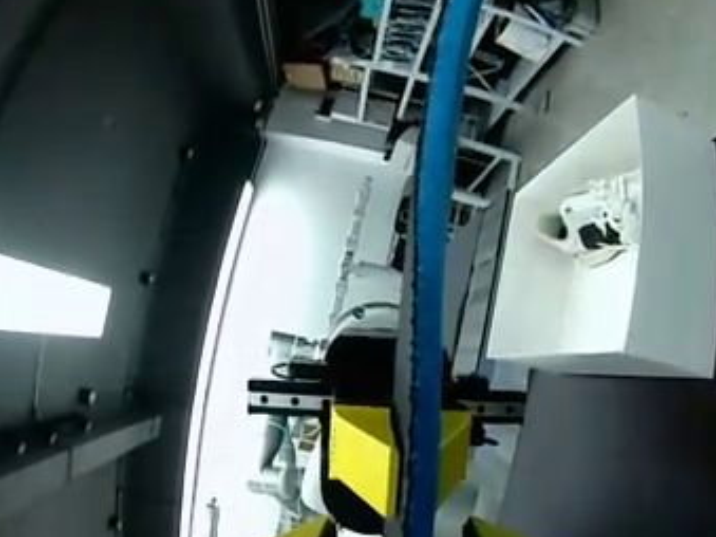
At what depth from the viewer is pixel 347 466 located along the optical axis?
0.145m

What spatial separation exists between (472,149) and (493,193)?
485mm

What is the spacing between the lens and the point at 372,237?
426.4 centimetres

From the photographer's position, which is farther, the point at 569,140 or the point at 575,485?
the point at 569,140

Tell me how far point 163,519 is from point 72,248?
3205 millimetres

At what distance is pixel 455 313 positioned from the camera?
5.064ft

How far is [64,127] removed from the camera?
8.380 feet

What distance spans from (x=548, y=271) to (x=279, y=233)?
4.225 meters

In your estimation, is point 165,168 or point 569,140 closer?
point 569,140

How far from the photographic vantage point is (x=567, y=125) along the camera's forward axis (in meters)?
2.710

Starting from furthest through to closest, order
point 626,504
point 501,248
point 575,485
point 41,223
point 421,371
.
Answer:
point 41,223 → point 501,248 → point 575,485 → point 626,504 → point 421,371

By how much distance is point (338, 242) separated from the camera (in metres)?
4.679

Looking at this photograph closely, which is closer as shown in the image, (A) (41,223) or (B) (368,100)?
(A) (41,223)

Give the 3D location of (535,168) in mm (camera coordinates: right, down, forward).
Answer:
(1303, -803, 3117)

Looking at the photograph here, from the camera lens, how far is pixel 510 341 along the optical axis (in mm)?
708

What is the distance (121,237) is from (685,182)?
168.67 inches

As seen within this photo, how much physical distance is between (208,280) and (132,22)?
282.4 centimetres

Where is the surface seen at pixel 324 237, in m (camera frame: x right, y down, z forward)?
(-0.359, -0.330, 4.714)

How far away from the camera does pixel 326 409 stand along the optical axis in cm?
19.6

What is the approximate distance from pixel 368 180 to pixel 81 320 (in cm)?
288.8

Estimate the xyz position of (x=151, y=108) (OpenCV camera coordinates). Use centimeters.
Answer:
(-192.5, -156.3, 365.9)

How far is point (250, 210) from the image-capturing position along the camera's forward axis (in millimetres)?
4831

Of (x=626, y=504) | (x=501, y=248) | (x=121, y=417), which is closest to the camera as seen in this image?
(x=626, y=504)
